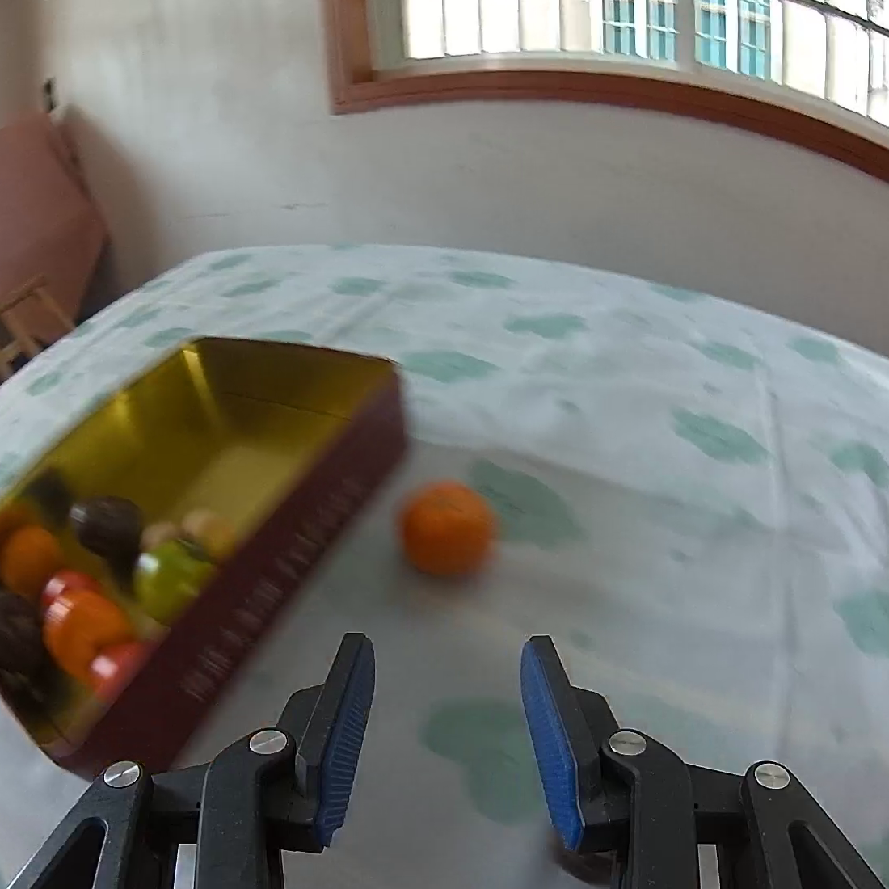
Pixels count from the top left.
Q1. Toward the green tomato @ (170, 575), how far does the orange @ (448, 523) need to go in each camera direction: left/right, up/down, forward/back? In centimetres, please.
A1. left by 11, down by 2, back by 1

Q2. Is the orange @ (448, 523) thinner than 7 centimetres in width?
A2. Yes

